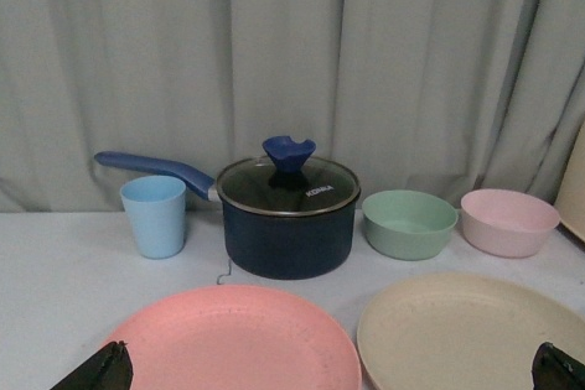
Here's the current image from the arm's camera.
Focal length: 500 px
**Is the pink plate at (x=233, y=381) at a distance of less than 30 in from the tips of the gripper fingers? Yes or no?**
yes

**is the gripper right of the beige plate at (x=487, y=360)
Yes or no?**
no

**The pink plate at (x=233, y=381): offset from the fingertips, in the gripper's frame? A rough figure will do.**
left: 5 cm, down: 26 cm, forward: 24 cm

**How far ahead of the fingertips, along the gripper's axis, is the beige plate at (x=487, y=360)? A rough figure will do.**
26 cm

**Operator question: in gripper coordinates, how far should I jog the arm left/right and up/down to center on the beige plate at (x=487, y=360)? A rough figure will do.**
right: 19 cm, down: 25 cm

